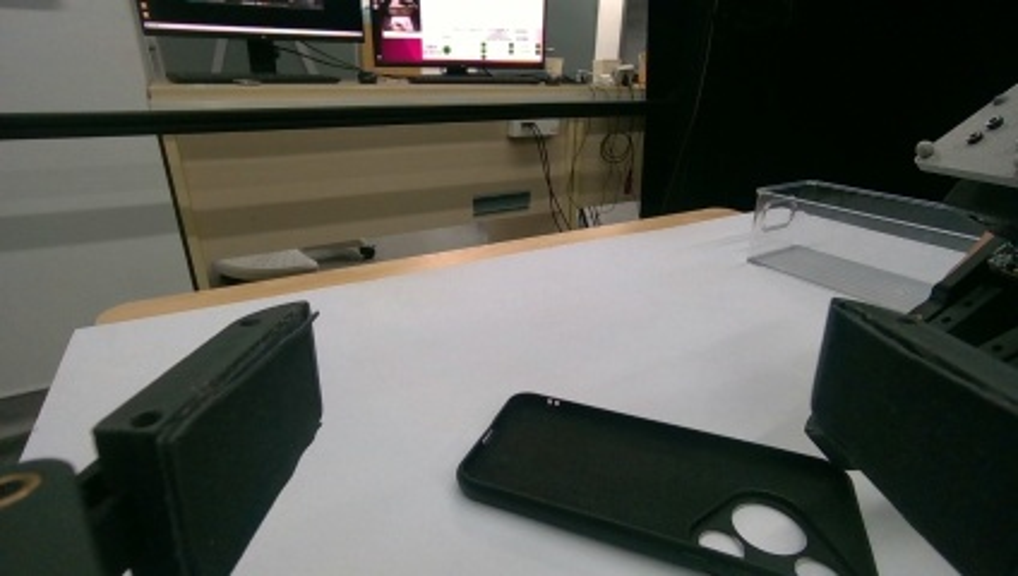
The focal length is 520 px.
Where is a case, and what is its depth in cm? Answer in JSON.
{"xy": [637, 481], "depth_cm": 24.2}
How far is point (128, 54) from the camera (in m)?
1.08
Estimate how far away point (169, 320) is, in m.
0.38
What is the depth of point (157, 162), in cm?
118.7
